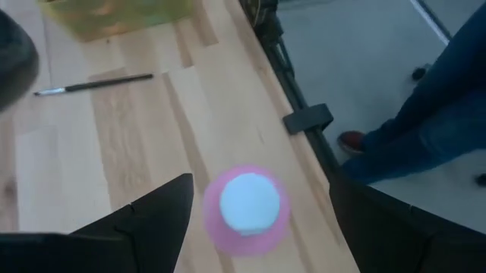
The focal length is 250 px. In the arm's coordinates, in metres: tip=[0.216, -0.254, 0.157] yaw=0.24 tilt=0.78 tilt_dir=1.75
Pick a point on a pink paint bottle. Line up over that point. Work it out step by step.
Pink paint bottle: pixel (248, 205)
Spot straight below the gripper: (266, 183)
Error right in the image ≈ -0.008 m
Error up in the image ≈ -0.009 m
Image right, in the arm's axes = (cos(yaw), sin(yaw)) = (cos(0.24), sin(0.24)) = (0.971, 0.238)
Image up, in the arm's axes = (-sin(yaw), cos(yaw)) = (-0.238, 0.971)
Move = error right * image right + error up * image up = -0.008 * (0.971, 0.238) + (-0.009) * (-0.238, 0.971) = (-0.006, -0.011) m
Target = tip + move = (0.216, -0.254) + (-0.006, -0.011) = (0.210, -0.265) m
Length of the move = sqrt((-0.006)^2 + (-0.011)^2) = 0.013 m
Lined up to begin with (within 0.02 m)? 0.013 < 0.02, so yes
